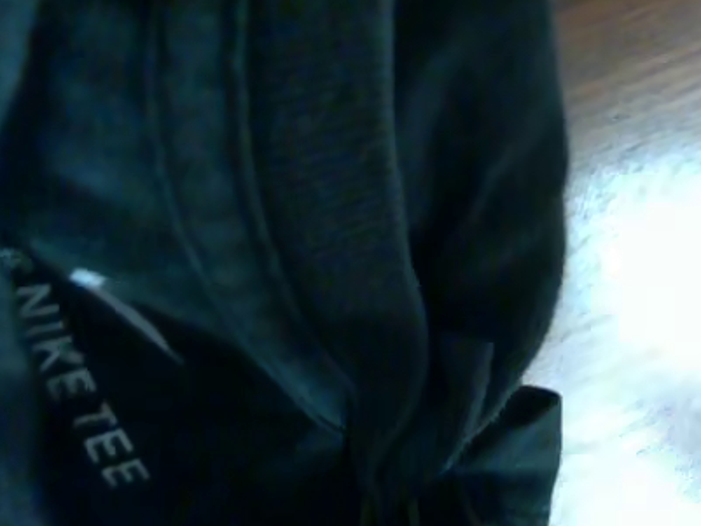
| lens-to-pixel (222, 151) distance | 9.0 centimetres. |
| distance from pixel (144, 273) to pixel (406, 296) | 4.5 centimetres. |
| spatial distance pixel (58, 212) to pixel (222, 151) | 2.9 centimetres. |
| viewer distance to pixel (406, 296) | 9.9 centimetres. |
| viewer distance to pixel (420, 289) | 10.5 centimetres. |
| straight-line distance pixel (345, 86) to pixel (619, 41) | 5.0 centimetres. |
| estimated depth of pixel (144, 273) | 9.9 centimetres. |
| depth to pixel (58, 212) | 9.4 centimetres. |
